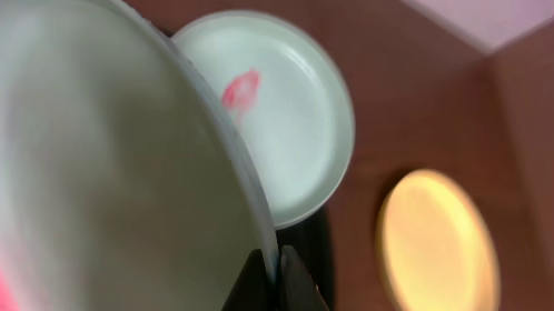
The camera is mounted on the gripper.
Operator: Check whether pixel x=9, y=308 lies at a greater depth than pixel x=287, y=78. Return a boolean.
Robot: false
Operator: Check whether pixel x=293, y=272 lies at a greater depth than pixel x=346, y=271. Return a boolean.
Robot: false
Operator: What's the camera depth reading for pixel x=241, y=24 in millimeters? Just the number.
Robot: 358
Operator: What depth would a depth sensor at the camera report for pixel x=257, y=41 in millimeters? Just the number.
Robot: 367
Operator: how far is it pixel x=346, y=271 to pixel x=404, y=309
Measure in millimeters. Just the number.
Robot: 77
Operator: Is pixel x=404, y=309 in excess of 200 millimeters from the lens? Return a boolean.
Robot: true
